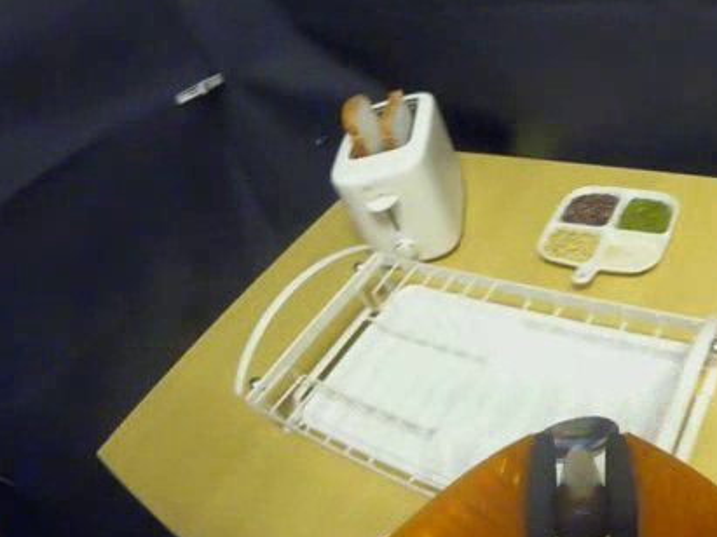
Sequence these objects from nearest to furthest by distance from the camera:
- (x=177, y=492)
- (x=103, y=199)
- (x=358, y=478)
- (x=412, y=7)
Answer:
(x=358, y=478) < (x=177, y=492) < (x=412, y=7) < (x=103, y=199)

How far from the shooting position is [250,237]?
1229mm

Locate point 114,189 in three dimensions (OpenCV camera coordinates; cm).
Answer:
(-48.4, -15.0, 102.2)

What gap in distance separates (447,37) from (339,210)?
0.35 m

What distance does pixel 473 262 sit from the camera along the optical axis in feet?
2.27

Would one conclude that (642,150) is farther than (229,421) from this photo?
Yes

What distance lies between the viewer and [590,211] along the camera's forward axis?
66.0 cm

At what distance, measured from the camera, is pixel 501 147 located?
35.07 inches

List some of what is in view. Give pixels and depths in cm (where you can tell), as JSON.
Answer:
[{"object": "white wire dish rack", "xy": [485, 368]}, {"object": "white toaster", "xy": [398, 185], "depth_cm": 63.5}, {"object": "orange plate", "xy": [703, 529], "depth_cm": 8.5}]

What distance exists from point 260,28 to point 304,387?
2.551 ft

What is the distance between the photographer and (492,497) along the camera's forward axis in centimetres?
11.4

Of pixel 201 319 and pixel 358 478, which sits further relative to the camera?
pixel 201 319

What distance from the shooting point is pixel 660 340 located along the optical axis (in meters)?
0.47

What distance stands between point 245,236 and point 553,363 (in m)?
0.85

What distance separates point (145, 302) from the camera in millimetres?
1111

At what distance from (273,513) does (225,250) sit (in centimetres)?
76.7

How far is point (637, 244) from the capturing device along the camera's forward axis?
586 millimetres

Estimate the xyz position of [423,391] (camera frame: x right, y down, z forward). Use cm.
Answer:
(5.7, 13.8, 55.4)
